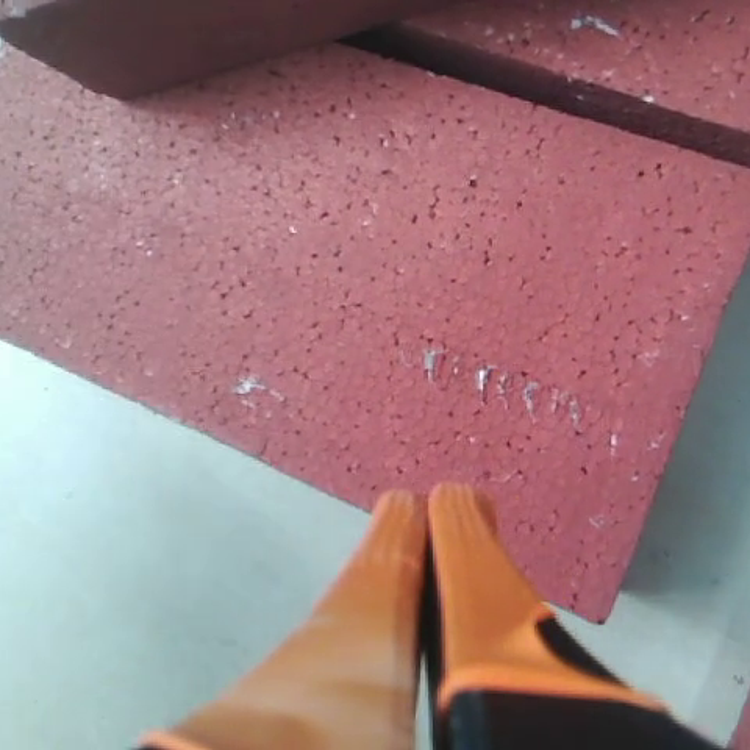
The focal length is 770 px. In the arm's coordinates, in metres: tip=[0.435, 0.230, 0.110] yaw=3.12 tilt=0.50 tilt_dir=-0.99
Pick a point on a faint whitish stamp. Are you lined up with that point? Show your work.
Faint whitish stamp: at (508, 389)
Spot straight below the gripper: (516, 489)
Gap right in the image ≈ -0.003 m
Gap up in the image ≈ 0.025 m
Image right, in the arm's axes = (cos(yaw), sin(yaw)) = (cos(3.12), sin(3.12)) = (-1.000, 0.022)
Image up, in the arm's axes = (-sin(yaw), cos(yaw)) = (-0.022, -1.000)
Move = gap right * image right + gap up * image up = -0.003 * (-1.000, 0.022) + 0.025 * (-0.022, -1.000) = (0.002, -0.025) m
Goal = tip + move = (0.435, 0.230) + (0.002, -0.025) = (0.437, 0.205) m
Distance to move = sqrt(0.002^2 + (-0.025)^2) = 0.025 m
Lined up (within 0.02 m)? 0.025 >= 0.02, so no
